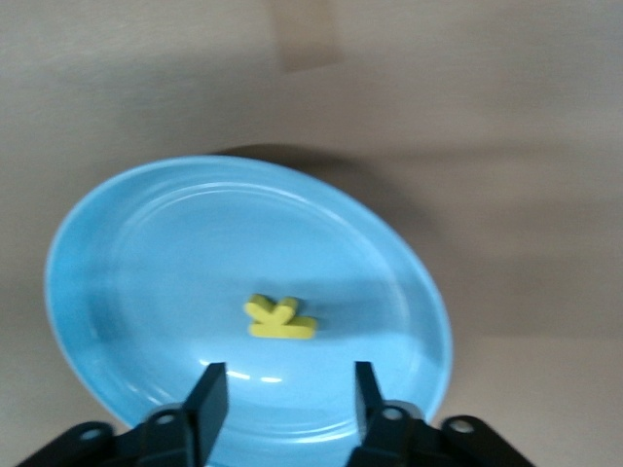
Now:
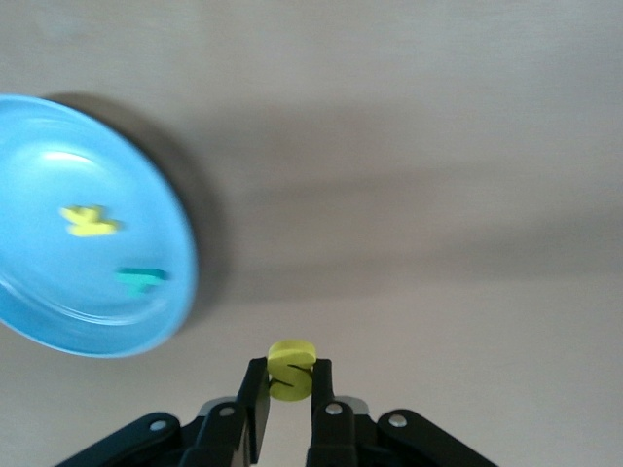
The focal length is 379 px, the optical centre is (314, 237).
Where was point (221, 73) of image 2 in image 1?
[569, 147]
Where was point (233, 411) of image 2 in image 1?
on the gripper
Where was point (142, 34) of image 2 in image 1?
[457, 76]
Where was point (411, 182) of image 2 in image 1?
out of view
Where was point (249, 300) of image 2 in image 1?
hidden
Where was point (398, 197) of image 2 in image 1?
out of view
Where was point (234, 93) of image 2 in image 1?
[576, 178]
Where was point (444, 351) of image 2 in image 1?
out of view
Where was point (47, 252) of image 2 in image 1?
[202, 347]
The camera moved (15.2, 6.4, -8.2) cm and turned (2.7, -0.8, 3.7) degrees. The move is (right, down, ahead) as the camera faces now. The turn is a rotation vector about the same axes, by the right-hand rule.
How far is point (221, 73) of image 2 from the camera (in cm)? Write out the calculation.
Same point in image 1: (569, 147)
Lens distortion: small
With the camera's turn undone = (569, 147) rotated by (-2.7, 0.8, -3.7) degrees = (568, 149)
Disparity in x = 568 − 221 = 347 px
Pixels from centre = 568 − 314 = 254 px
Depth = (focal length × move right − pixels from centre × move ahead) ÷ disparity = (379 × 15.2 − 254 × (-8.2)) ÷ 347 = (5760.8 − (-2082.8)) ÷ 347 = 7843.6 ÷ 347 = 22.6 cm
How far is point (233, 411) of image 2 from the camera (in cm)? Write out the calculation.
Same point in image 1: it moves with the camera, so can't triangulate
Depth by eye ≈ 11.7 cm
